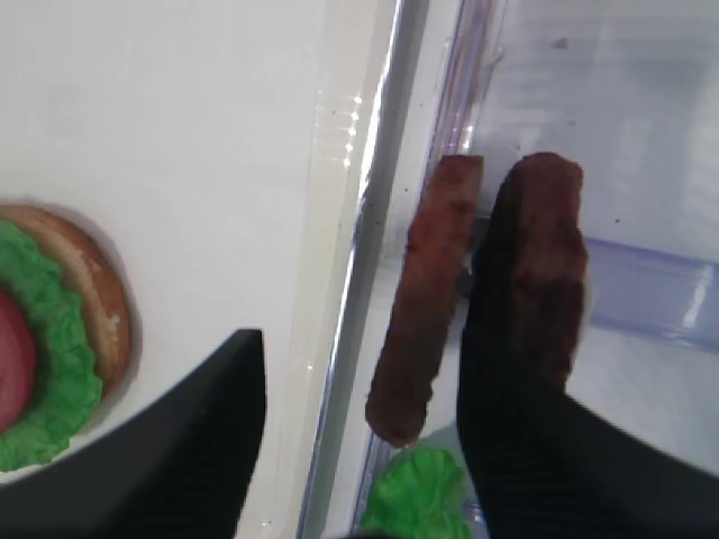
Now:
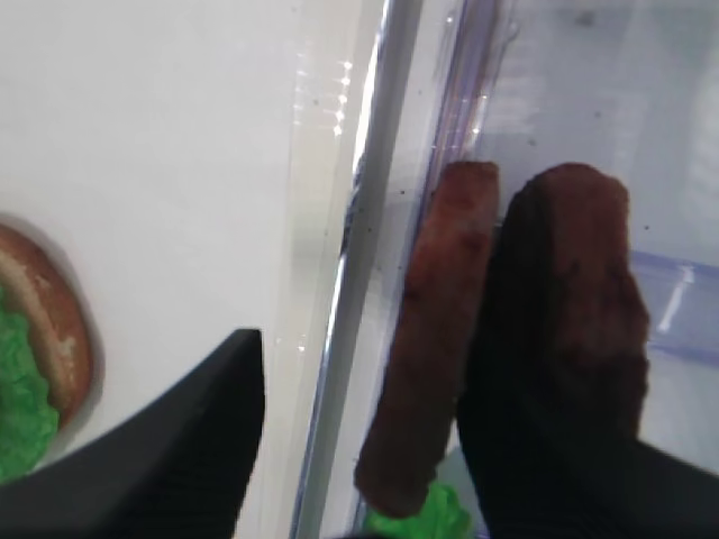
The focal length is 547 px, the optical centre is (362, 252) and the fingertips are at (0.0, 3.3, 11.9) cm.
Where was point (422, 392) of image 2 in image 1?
[421, 318]
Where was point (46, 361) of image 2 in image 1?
[95, 334]
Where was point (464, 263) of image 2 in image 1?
[453, 222]
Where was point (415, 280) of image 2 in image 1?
[415, 236]
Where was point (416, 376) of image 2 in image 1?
[416, 308]
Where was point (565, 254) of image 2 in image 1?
[528, 211]
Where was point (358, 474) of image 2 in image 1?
[369, 405]
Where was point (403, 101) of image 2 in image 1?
[407, 113]
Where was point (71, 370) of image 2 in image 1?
[115, 344]
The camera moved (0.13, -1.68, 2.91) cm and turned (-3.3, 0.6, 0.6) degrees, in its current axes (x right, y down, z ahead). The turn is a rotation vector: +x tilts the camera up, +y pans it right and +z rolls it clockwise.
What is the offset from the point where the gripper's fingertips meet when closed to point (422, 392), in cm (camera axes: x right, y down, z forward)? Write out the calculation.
Same point in image 1: (421, 318)
Lens distortion: small
Without the rotation = (421, 318) rotated by (3.3, -0.6, -0.6) degrees = (415, 286)
Shift in y = 286 − 392 = -106 px
Pixels from centre = 286 − 252 = 34 px
Depth = (focal length × move down − pixels from centre × move ahead) ÷ shift = (547 × (-1.68) − 34 × 2.91) ÷ (-106) = (-918.96 − 98.94) ÷ (-106) = -1017.9 ÷ (-106) = 9.6 cm
Right of the camera = (x − centre x) × depth ÷ focal length = (422 − 362) × 9.6 ÷ 547 = 1.1 cm
Down from the camera = (y − centre y) × depth ÷ focal length = (392 − 252) × 9.6 ÷ 547 = 2.5 cm
From the fingertips = (right, down, depth) − fingertips = (1.1, 2.5, 9.6) − (0.0, 3.3, 11.9) = (1.1, -0.8, -2.3) cm
Between the fingers? maybe
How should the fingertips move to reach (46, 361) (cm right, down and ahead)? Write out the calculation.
Same point in image 1: (95, 334)
Lens distortion: small
Without the rotation = (95, 334) rotated by (3.3, -0.6, -0.6) degrees = (91, 305)
Shift in y = 305 − 361 = -56 px
Pixels from centre = 305 − 252 = 53 px
Depth = (focal length × move down − pixels from centre × move ahead) ÷ shift = (547 × (-1.68) − 53 × 2.91) ÷ (-56) = (-918.96 − 154.23) ÷ (-56) = -1073.19 ÷ (-56) = 19.2 cm
Right of the camera = (x − centre x) × depth ÷ focal length = (46 − 362) × 19.2 ÷ 547 = -11.1 cm
Down from the camera = (y − centre y) × depth ÷ focal length = (361 − 252) × 19.2 ÷ 547 = 3.8 cm
From the fingertips = (right, down, depth) − fingertips = (-11.1, 3.8, 19.2) − (0.0, 3.3, 11.9) = (-11.1, 0.5, 7.3) cm
Between the fingers? no
